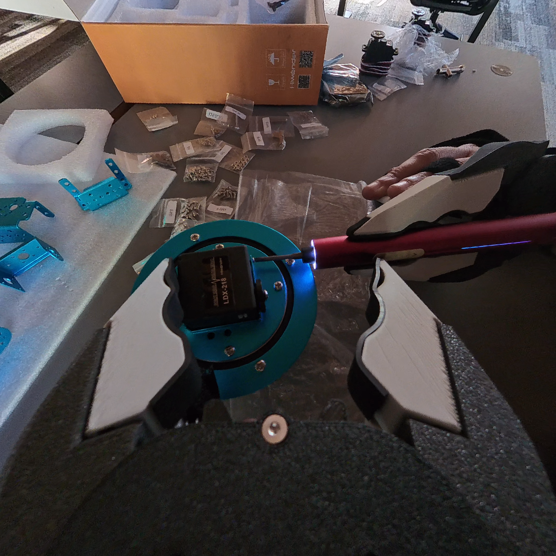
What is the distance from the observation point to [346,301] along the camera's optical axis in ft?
0.75

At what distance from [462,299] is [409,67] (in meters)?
0.40

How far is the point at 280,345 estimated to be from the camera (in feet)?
0.45

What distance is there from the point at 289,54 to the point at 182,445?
398 millimetres

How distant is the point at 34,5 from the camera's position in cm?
25.9

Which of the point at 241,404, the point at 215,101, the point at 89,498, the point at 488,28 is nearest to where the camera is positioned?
the point at 89,498

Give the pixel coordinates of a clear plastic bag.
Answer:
(301, 198)

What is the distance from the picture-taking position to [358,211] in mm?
271

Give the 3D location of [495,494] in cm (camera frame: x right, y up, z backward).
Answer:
(4.2, -4.2, -4.5)

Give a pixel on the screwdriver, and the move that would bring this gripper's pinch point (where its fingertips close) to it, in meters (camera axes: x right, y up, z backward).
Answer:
(421,243), offset (0.089, 0.007, 0.008)

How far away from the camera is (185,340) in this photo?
0.08m

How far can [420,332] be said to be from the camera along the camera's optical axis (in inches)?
3.20

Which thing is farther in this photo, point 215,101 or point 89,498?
point 215,101

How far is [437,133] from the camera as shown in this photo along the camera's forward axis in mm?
332

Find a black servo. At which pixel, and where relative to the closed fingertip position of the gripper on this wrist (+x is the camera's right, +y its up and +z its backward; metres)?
[218,288], offset (-0.033, -0.020, 0.022)

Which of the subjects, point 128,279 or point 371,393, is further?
point 128,279

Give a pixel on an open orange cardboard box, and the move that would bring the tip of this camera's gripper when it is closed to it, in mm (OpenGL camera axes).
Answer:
(204,57), offset (-92, 264, -142)

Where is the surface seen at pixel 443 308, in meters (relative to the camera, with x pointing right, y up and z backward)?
(0.162, -0.030, -0.229)

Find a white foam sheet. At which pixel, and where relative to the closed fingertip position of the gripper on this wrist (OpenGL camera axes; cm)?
[45, 270], offset (-23.0, -0.7, -7.8)

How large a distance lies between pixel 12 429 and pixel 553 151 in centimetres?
43.5

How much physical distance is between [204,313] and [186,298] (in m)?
0.01

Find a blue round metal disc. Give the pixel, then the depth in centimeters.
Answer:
(298,307), 15.0 centimeters

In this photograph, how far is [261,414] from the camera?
0.617 feet
